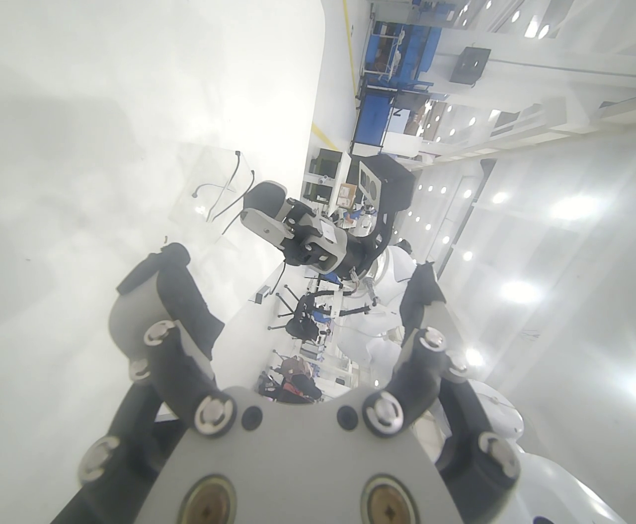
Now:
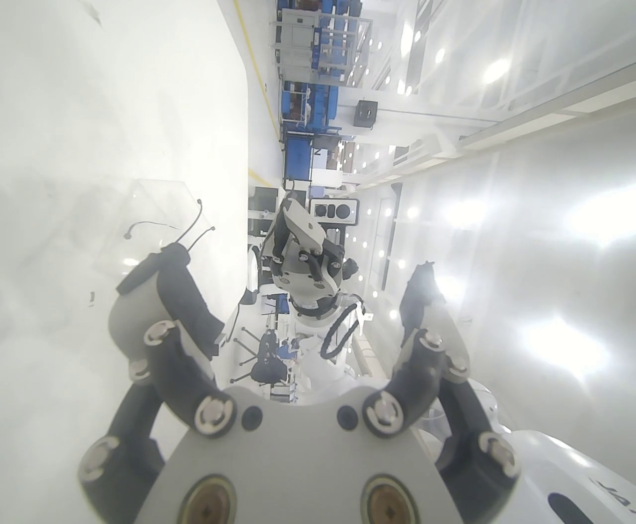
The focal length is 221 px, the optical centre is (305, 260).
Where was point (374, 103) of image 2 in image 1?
[486, 51]
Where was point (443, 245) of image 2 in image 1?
[529, 243]
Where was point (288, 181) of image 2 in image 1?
[356, 145]
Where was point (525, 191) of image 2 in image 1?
out of view
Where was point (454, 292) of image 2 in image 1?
[526, 300]
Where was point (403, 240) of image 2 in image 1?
[476, 229]
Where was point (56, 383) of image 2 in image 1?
hidden
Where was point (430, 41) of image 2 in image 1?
out of view
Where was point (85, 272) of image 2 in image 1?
[162, 221]
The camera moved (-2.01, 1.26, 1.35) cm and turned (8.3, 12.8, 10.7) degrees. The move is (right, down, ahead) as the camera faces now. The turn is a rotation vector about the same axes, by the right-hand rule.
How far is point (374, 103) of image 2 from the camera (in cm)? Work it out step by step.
In image 1: (486, 51)
Lens distortion: small
Corrected for the turn = (486, 51) rotated by (-8.3, -12.8, -10.7) degrees = (373, 105)
Shift in y = 105 − 103 = 2 px, too small to triangulate
Depth by eye ≈ 445.2 cm
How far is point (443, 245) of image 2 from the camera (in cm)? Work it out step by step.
In image 1: (529, 243)
Lens distortion: small
Corrected for the turn = (529, 243) rotated by (-8.3, -12.8, -10.7) degrees = (442, 245)
Shift in x = 442 − 443 = -1 px, too small to triangulate
Depth by eye ≈ 459.8 cm
